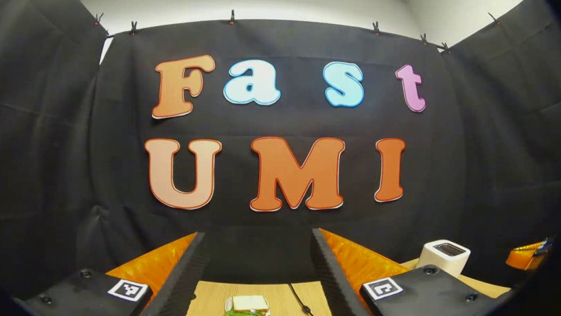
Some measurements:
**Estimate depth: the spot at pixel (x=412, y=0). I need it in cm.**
Around 176.0 centimetres

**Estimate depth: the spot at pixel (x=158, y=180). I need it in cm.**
Around 75.7 centimetres

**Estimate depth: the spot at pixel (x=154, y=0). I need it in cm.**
Around 140.4 centimetres

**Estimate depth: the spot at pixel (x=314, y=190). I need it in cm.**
Around 80.9 centimetres

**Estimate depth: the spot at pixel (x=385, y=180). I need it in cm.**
Around 84.5 centimetres

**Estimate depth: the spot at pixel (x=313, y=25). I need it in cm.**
Around 90.3 centimetres

